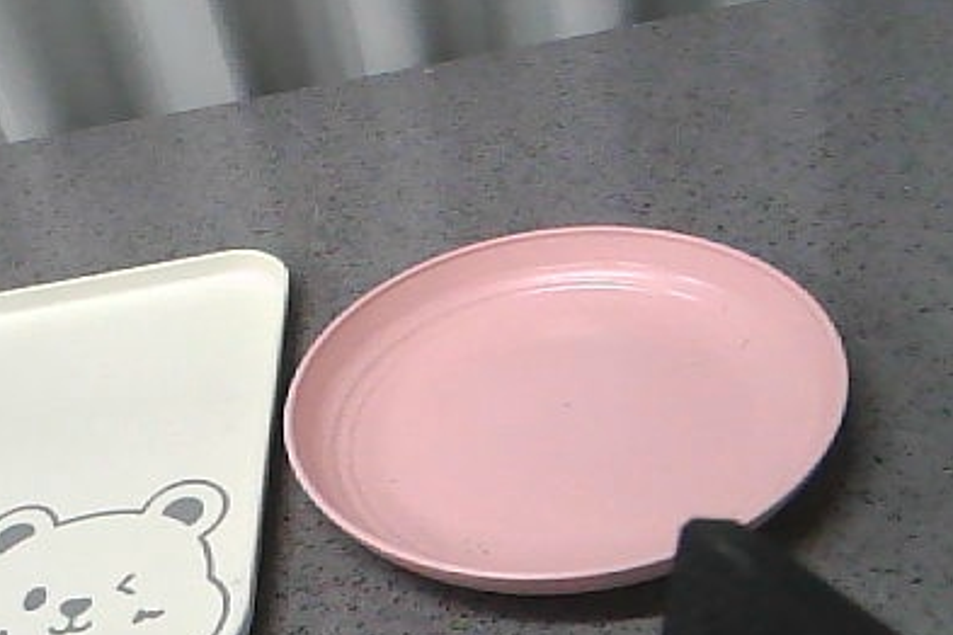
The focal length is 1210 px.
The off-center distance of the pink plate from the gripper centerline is 8.2 cm to the right.
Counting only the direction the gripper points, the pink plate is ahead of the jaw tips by 30.2 cm.
